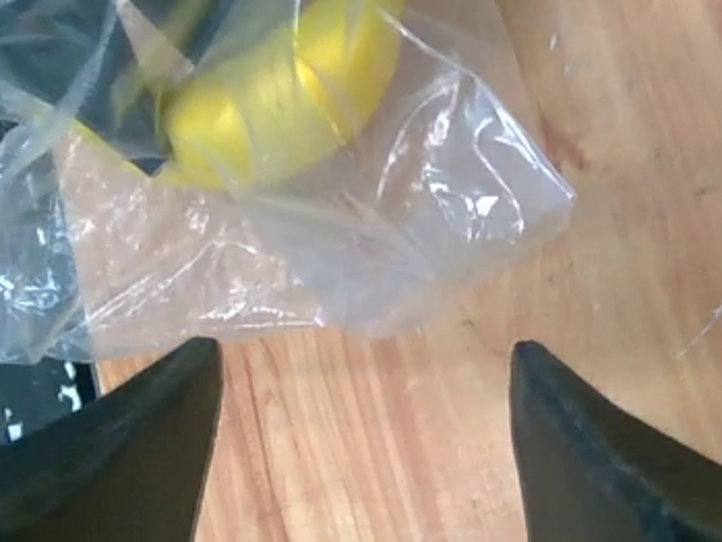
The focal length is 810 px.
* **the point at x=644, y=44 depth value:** 253 millimetres
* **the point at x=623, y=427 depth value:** 101 millimetres
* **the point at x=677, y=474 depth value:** 84 millimetres
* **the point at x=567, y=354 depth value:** 260 millimetres
